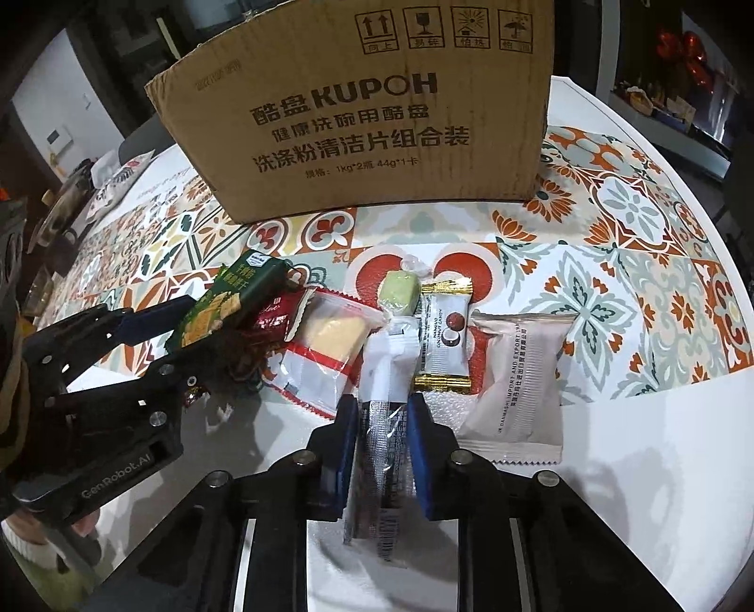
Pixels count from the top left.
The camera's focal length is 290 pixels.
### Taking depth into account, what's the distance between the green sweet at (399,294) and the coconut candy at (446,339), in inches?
1.3 inches

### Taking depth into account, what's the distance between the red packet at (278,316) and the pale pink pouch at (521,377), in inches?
4.6 inches

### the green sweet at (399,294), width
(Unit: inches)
0.9 inches

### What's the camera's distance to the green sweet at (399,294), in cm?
14.6 centimeters

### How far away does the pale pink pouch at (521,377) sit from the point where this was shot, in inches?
4.0 inches

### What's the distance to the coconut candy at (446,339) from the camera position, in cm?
13.0 centimeters

